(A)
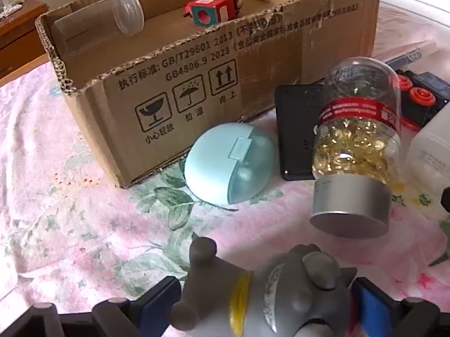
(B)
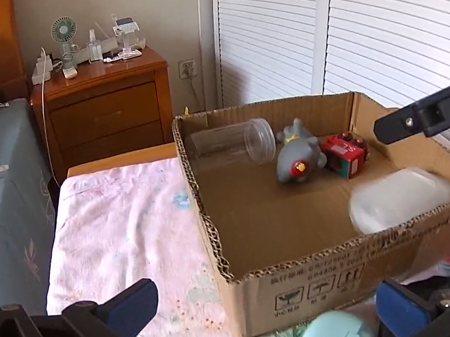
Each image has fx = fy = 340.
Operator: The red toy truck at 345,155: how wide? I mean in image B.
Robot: approx. 5.6 centimeters
